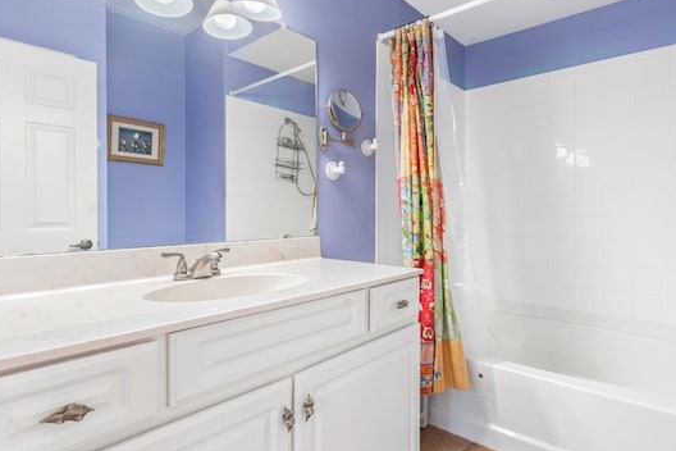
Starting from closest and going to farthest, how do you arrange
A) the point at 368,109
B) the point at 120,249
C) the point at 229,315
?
the point at 229,315
the point at 120,249
the point at 368,109

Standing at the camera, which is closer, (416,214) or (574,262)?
(416,214)

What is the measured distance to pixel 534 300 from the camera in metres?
2.45

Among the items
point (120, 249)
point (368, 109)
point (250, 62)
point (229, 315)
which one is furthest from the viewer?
point (368, 109)

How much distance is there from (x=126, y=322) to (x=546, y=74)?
105 inches

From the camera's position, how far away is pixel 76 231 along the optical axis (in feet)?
3.60

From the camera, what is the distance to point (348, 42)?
1857mm

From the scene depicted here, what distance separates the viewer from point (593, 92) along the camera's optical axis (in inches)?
86.1

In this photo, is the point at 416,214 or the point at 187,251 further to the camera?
the point at 416,214

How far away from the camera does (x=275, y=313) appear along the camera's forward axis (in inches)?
35.9

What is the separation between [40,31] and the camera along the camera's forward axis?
1033mm

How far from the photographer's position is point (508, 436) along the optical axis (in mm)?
1681

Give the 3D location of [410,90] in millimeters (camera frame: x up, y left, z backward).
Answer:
(641, -346, -1744)

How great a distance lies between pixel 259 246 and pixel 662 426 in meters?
1.61

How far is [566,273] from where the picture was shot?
7.60 ft

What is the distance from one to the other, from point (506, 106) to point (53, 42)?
2488 millimetres

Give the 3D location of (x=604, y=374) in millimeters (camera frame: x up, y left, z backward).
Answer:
(-839, -1508, -2055)

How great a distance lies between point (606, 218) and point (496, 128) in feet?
3.03

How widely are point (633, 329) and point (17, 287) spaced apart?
2.67 meters

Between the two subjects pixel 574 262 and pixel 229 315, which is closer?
pixel 229 315

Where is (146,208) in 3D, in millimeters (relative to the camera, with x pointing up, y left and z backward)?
(57, 606, -1240)

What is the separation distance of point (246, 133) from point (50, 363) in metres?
1.06

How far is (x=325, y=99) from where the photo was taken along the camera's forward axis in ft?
5.76
